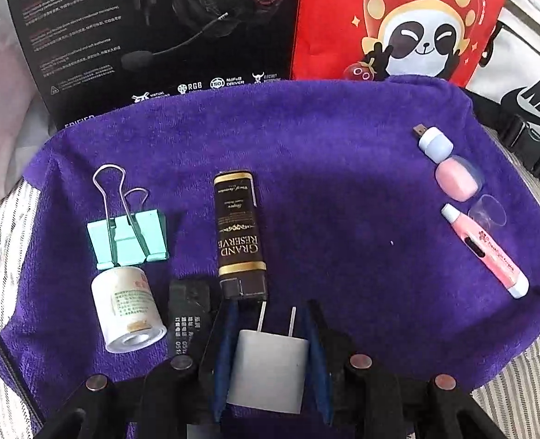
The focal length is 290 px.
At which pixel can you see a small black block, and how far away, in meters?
(187, 312), 0.117 meters

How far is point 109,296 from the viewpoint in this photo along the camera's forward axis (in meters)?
0.102

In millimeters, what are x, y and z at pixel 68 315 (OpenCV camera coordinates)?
(-98, 45, 107)

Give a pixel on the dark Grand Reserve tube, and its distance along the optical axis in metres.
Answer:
(238, 234), 0.142 metres

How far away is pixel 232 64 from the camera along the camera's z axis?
20.1 cm

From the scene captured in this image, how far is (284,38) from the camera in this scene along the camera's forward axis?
7.61 inches

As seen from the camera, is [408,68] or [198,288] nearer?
[198,288]

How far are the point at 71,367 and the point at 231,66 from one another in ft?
0.742

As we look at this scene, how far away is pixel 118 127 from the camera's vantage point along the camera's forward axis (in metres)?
0.160

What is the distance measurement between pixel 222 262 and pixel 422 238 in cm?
12.1

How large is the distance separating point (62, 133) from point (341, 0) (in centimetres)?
21.9

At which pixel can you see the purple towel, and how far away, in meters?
(320, 155), 0.188 meters

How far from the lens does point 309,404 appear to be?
4.16 inches

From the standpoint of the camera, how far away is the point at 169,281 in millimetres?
135

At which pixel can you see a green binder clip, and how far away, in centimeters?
(127, 234), 13.1 centimeters

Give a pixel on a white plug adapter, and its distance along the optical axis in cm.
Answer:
(266,370), 9.2 cm

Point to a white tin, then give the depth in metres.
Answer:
(128, 312), 0.100 metres

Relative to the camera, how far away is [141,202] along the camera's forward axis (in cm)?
16.0

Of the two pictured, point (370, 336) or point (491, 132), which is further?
point (491, 132)

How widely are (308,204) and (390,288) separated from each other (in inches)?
2.68

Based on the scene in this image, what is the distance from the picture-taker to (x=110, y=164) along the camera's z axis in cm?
16.4

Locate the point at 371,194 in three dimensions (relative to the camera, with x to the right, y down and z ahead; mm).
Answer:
(65, -16, 174)

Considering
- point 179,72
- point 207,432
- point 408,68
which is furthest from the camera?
point 408,68
